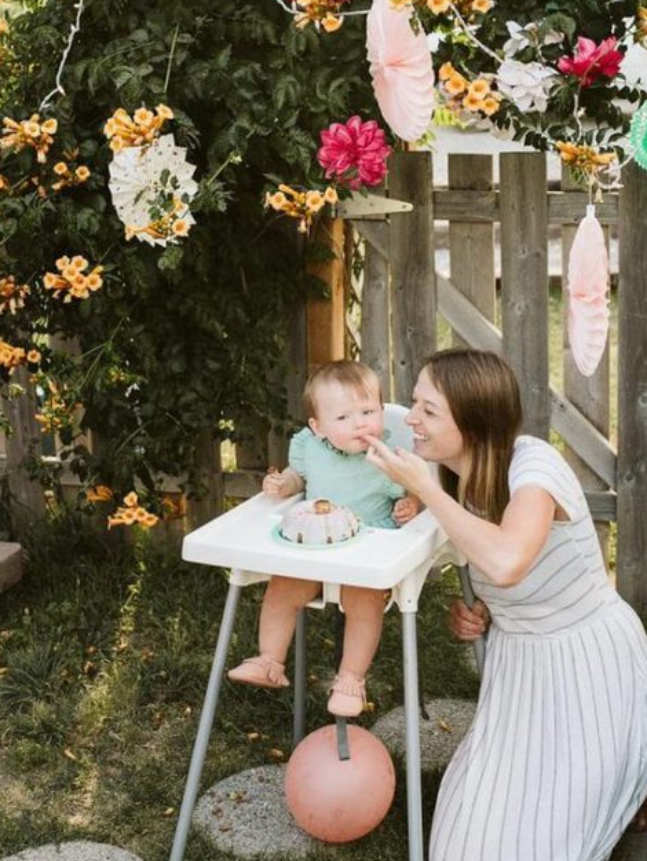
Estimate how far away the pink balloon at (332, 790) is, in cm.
258.0
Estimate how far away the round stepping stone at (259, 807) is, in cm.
284.4
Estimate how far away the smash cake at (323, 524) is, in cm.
255.3
